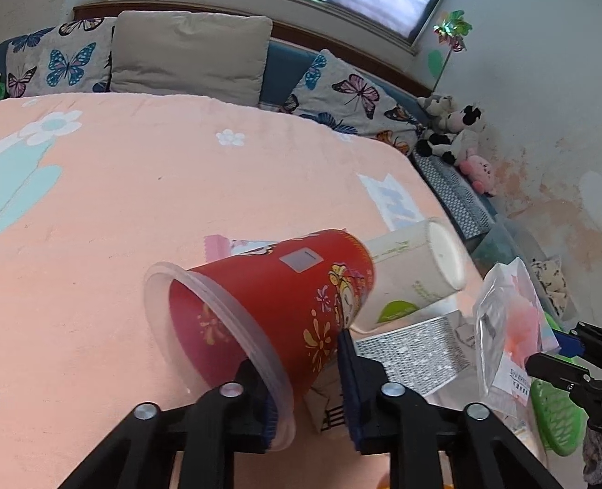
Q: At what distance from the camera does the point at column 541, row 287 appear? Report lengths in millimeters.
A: around 588 mm
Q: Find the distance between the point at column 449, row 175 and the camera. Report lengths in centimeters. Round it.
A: around 109 cm
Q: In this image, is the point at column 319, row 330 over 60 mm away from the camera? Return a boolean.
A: true
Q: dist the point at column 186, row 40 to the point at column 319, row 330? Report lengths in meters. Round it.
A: around 1.04 m
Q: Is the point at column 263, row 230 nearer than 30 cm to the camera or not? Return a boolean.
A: true
